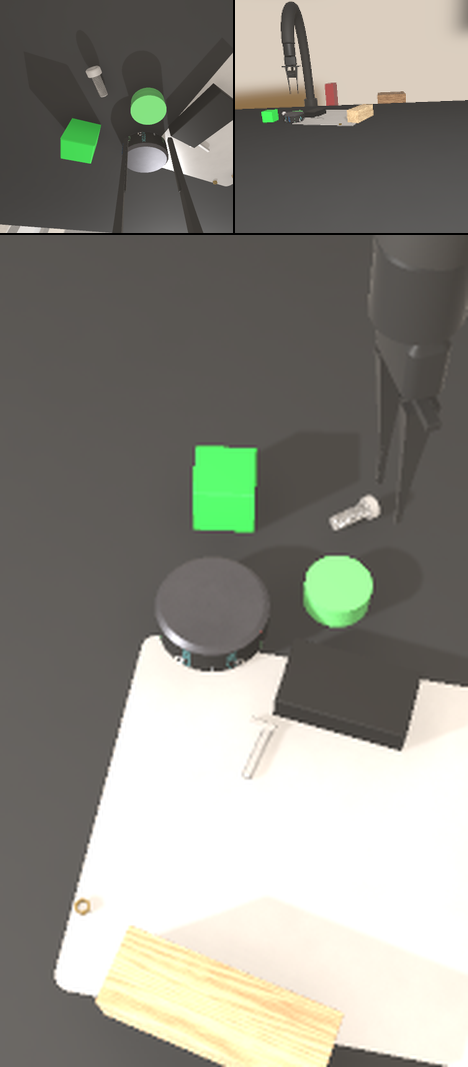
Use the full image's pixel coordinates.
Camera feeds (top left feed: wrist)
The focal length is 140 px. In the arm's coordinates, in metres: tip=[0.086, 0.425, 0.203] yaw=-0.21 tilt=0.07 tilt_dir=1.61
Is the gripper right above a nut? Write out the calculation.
Nut: pixel (215, 182)
Going straight down, the gripper lands at: (143, 84)
Gap right in the image ~ 0.189 m
Gap up in the image ~ -0.263 m
Image right, in the arm's axes = (cos(yaw), sin(yaw)) = (cos(-0.21), sin(-0.21)) = (0.978, -0.208)
Image up, in the arm's axes = (-sin(yaw), cos(yaw)) = (0.208, 0.978)
Move = gap right * image right + gap up * image up = 0.189 * (0.978, -0.208) + (-0.263) * (0.208, 0.978) = (0.130, -0.297) m
New position = tip + move = (0.086, 0.425) + (0.130, -0.297) = (0.216, 0.128) m
Length of the move = sqrt(0.130**2 + (-0.297)**2) = 0.324 m
Lined up (within 0.02 m)? 0.324 >= 0.02, so no
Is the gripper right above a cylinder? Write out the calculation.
Cylinder: pixel (148, 106)
Going straight down, the gripper lands at: (143, 84)
Gap right in the image ~ 0.007 m
Gap up in the image ~ -0.022 m
Image right, in the arm's axes = (cos(yaw), sin(yaw)) = (cos(-0.21), sin(-0.21)) = (0.978, -0.208)
Image up, in the arm's axes = (-sin(yaw), cos(yaw)) = (0.208, 0.978)
Move = gap right * image right + gap up * image up = 0.007 * (0.978, -0.208) + (-0.022) * (0.208, 0.978) = (0.002, -0.023) m
New position = tip + move = (0.086, 0.425) + (0.002, -0.023) = (0.088, 0.402) m
Length of the move = sqrt(0.002**2 + (-0.023)**2) = 0.023 m
Lined up (within 0.02 m)? 0.023 >= 0.02, so no
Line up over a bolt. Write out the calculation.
Bolt: pixel (97, 79)
Going straight down, the gripper lands at: (143, 84)
Gap right in the image ~ -0.060 m
Gap up in the image ~ 0.013 m
Image right, in the arm's axes = (cos(yaw), sin(yaw)) = (cos(-0.21), sin(-0.21)) = (0.978, -0.208)
Image up, in the arm's axes = (-sin(yaw), cos(yaw)) = (0.208, 0.978)
Move = gap right * image right + gap up * image up = -0.060 * (0.978, -0.208) + 0.013 * (0.208, 0.978) = (-0.056, 0.025) m
New position = tip + move = (0.086, 0.425) + (-0.056, 0.025) = (0.030, 0.450) m
Length of the move = sqrt((-0.056)**2 + 0.025**2) = 0.061 m
Lined up before moving (within 0.02 m)? 0.061 >= 0.02, so no
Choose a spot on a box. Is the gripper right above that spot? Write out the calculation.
Box: pixel (205, 116)
Going straight down, the gripper lands at: (143, 84)
Gap right in the image ~ 0.089 m
Gap up in the image ~ -0.037 m
Image right, in the arm's axes = (cos(yaw), sin(yaw)) = (cos(-0.21), sin(-0.21)) = (0.978, -0.208)
Image up, in the arm's axes = (-sin(yaw), cos(yaw)) = (0.208, 0.978)
Move = gap right * image right + gap up * image up = 0.089 * (0.978, -0.208) + (-0.037) * (0.208, 0.978) = (0.079, -0.055) m
New position = tip + move = (0.086, 0.425) + (0.079, -0.055) = (0.165, 0.370) m
Length of the move = sqrt(0.079**2 + (-0.055)**2) = 0.096 m
Lined up (within 0.02 m)? 0.096 >= 0.02, so no
